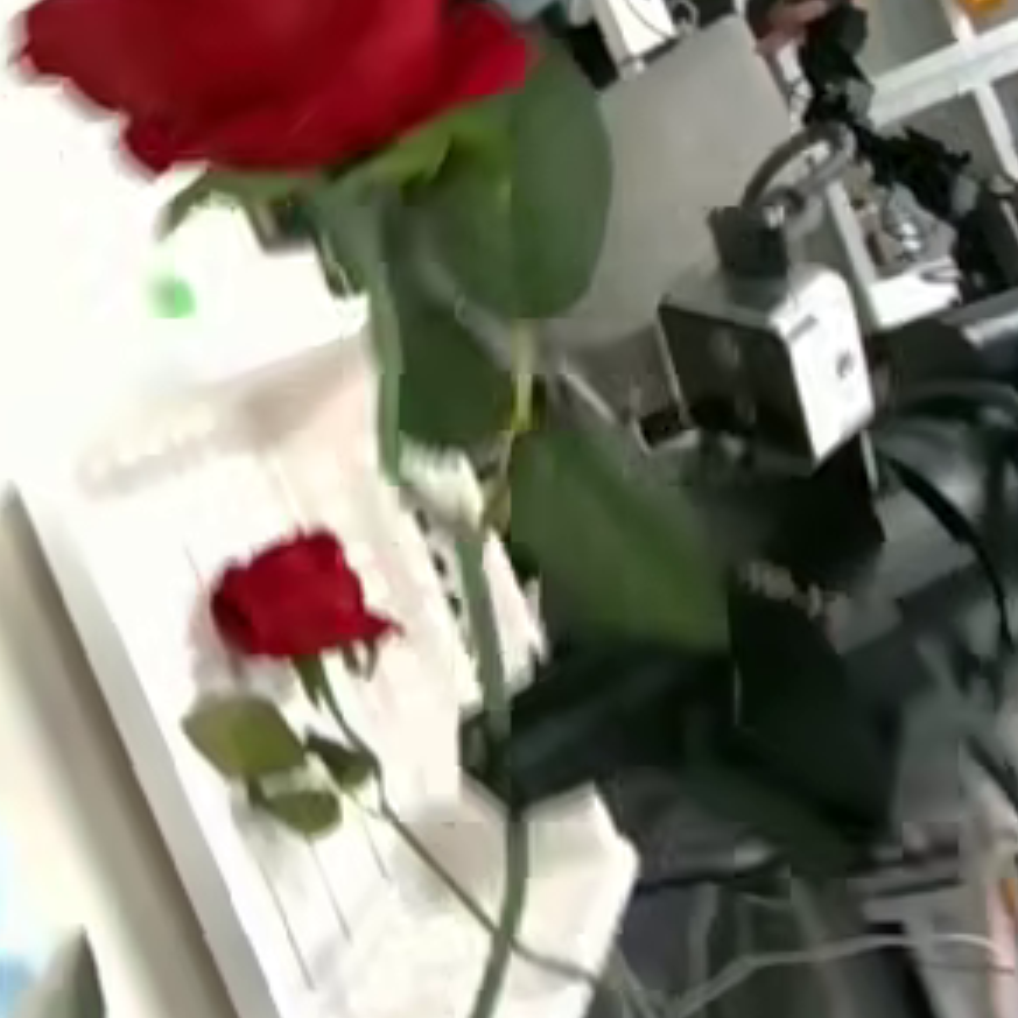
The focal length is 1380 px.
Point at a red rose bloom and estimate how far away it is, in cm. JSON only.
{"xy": [299, 596], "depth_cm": 67.8}
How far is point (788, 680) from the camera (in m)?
0.310
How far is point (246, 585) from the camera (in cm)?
67.3
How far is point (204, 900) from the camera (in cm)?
59.2
